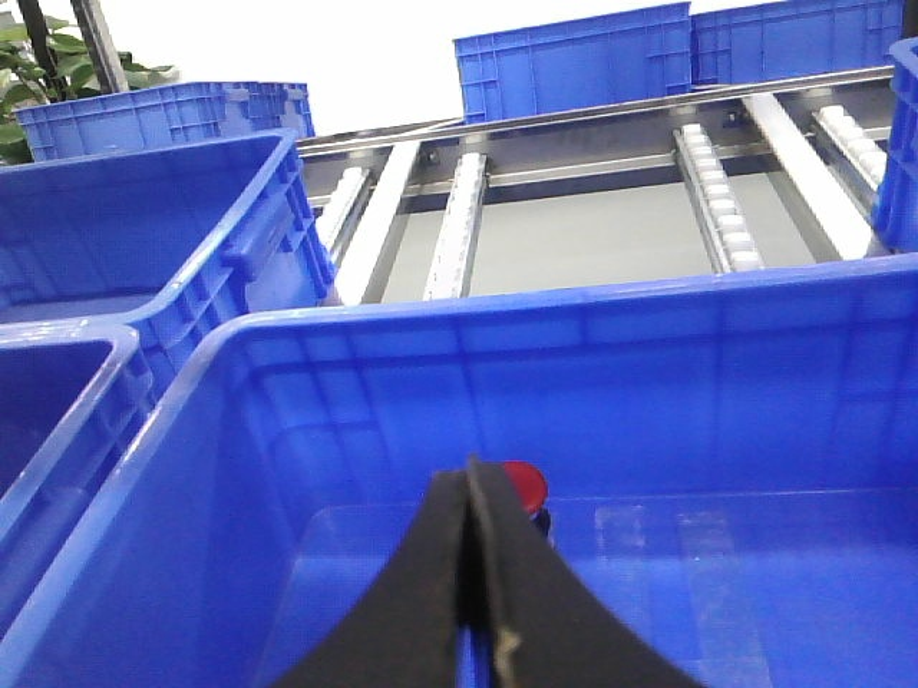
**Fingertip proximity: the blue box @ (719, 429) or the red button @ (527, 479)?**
closer: the red button

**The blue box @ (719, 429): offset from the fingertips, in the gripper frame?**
15.0 cm to the right / 13.0 cm down / 27.1 cm forward

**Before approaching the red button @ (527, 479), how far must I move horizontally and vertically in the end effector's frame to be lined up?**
3.5 cm to the right / 14.3 cm down

